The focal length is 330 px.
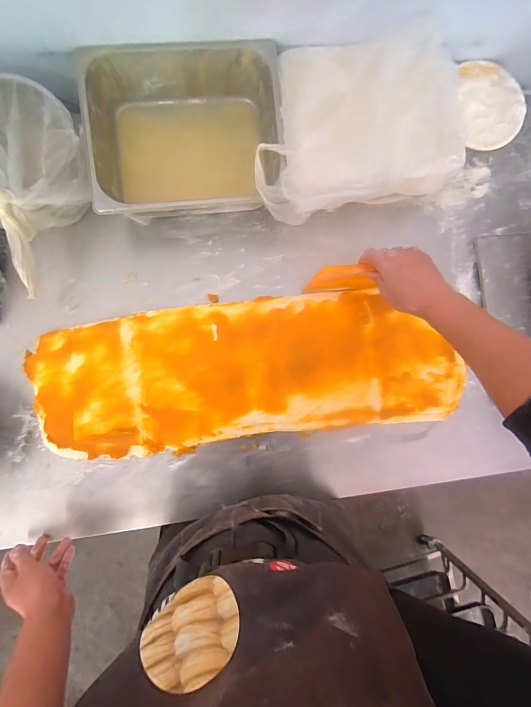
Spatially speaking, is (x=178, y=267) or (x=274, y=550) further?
(x=178, y=267)

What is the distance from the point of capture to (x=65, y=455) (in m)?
0.603

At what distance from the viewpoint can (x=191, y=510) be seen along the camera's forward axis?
667 mm

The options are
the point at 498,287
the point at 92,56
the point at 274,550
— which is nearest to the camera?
the point at 274,550

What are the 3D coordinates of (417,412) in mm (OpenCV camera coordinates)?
(306, 119, 656)

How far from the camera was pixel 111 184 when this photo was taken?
0.578m

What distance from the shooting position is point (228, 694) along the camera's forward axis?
210 millimetres

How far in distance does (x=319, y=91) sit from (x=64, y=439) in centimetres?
74.8

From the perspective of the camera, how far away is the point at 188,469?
0.629 metres

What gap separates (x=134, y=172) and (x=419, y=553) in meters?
1.767

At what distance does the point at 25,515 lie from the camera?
63.4 centimetres

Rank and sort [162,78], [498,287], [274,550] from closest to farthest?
[274,550], [162,78], [498,287]

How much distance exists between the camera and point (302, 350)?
25.09 inches

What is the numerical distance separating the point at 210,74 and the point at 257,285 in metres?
0.375

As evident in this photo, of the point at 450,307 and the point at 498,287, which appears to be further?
the point at 498,287

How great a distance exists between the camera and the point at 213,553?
406mm

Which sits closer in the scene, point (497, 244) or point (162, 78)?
point (162, 78)

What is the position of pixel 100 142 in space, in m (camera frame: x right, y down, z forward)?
(-0.279, -0.356, 0.552)

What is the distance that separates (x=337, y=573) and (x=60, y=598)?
46.0 centimetres

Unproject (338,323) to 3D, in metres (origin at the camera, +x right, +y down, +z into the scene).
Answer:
(0.142, -0.059, 0.640)

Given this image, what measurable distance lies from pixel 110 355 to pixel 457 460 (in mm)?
718

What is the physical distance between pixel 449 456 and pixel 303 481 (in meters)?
0.305

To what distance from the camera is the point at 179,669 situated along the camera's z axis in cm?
25.4
